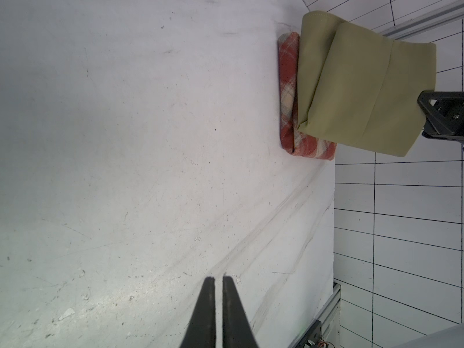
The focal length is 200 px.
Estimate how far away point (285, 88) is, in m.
0.35
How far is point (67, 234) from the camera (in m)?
0.15
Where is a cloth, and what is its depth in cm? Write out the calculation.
Position in the image: (363, 74)
Endpoints: (298, 68), (416, 100)
Size in the image = sqrt((416 - 298)**2 + (100 - 68)**2) = 122 px
True size ~ 20.4 cm
Distance = focal length * true size / size in the image = 200 * 20.4 / 122 = 33.4 cm
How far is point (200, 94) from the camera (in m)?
0.24
